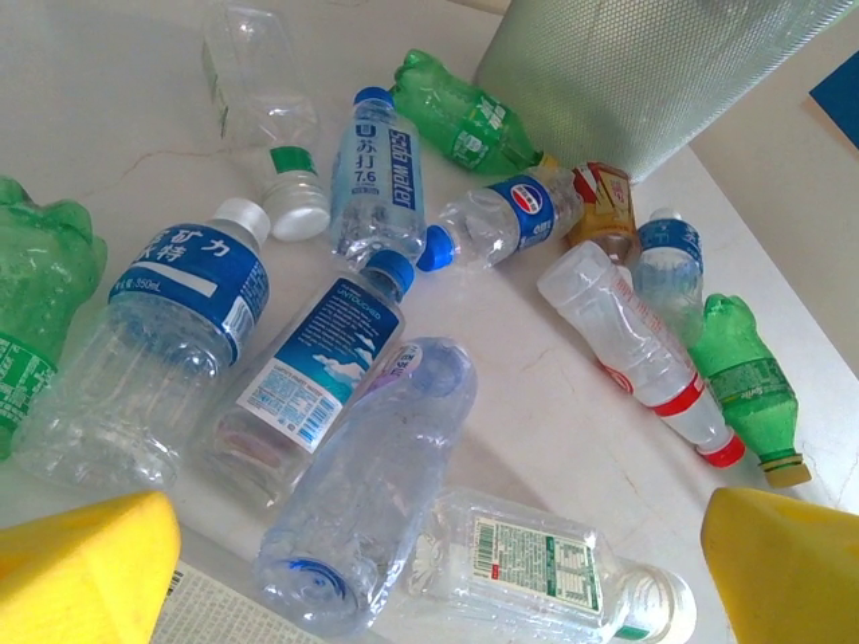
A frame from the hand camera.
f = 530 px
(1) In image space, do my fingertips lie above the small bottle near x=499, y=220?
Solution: No.
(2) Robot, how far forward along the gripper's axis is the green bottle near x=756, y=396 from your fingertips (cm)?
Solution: 28 centimetres.
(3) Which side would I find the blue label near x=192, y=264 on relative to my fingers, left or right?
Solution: Left.
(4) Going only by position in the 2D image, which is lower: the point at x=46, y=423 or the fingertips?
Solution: The fingertips.
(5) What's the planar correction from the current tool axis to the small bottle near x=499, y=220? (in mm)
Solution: 46 millimetres right, 27 millimetres down.
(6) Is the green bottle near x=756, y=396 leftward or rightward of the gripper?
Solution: Right.
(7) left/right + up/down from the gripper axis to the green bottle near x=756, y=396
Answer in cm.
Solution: 25 centimetres right, 16 centimetres down.
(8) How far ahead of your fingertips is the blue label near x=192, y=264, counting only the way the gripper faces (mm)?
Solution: 155 millimetres.
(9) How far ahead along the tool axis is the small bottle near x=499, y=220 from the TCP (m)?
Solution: 0.30 metres.
